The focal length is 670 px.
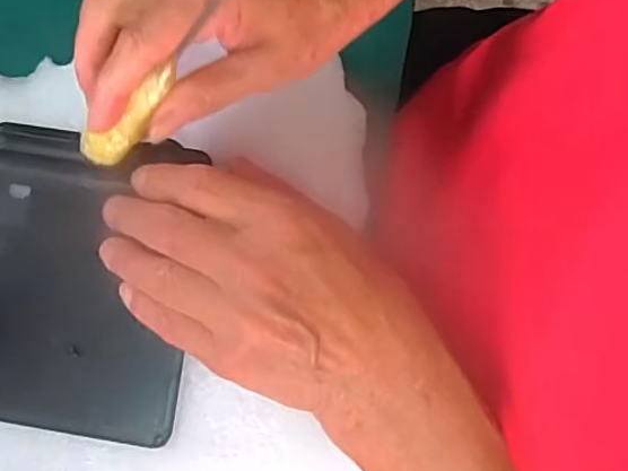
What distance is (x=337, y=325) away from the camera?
26.8cm

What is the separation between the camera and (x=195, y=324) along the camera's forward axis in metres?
0.265

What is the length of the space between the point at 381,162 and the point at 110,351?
0.897ft

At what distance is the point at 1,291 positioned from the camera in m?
0.291

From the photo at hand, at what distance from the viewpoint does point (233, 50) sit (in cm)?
26.1

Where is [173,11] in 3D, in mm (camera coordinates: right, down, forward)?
(-53, -83, 236)

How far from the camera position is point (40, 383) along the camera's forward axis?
0.283m

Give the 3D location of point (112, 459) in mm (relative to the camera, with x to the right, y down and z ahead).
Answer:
(-86, 93, 284)

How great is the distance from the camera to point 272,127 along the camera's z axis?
33.7 cm

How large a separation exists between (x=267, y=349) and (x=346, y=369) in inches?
1.28

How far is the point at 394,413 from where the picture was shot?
0.903 ft

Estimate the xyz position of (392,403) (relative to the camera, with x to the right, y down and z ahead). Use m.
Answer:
(0.026, 0.062, 0.275)

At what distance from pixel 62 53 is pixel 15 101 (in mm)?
37

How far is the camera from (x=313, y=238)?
0.871ft

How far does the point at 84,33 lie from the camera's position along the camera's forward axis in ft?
0.833
